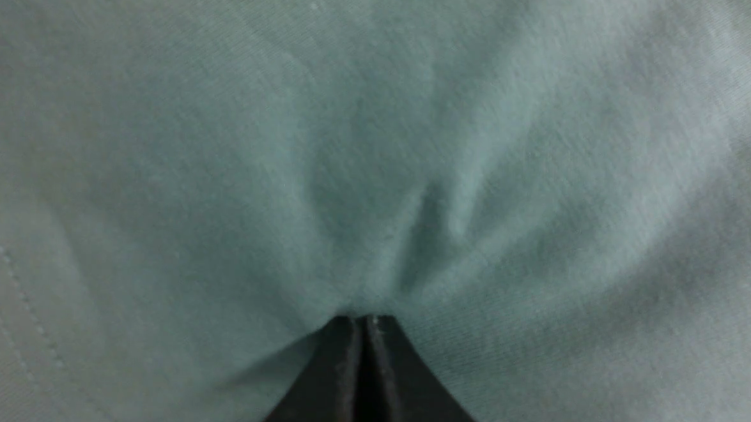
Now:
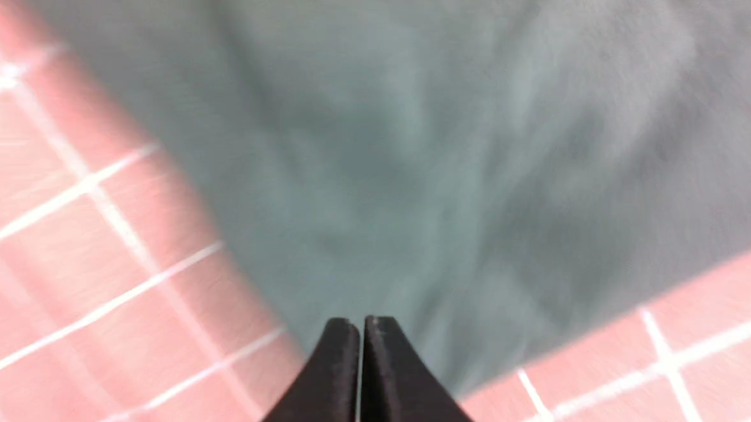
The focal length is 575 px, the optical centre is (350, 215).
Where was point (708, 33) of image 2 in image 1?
out of view
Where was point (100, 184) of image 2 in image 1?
out of view
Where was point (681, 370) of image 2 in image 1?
out of view
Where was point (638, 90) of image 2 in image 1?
out of view
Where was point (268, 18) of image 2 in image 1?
out of view
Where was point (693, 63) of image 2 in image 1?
out of view
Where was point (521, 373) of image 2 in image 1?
out of view
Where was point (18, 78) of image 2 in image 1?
out of view
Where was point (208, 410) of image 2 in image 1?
out of view
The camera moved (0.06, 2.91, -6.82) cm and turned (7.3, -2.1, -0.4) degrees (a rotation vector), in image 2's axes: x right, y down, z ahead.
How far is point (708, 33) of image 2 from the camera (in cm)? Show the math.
Same point in image 1: out of view, so can't triangulate
Depth by eye ≈ 15.5 cm
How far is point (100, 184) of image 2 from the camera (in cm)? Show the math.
Same point in image 1: out of view, so can't triangulate
Depth by eye ≈ 18.0 cm
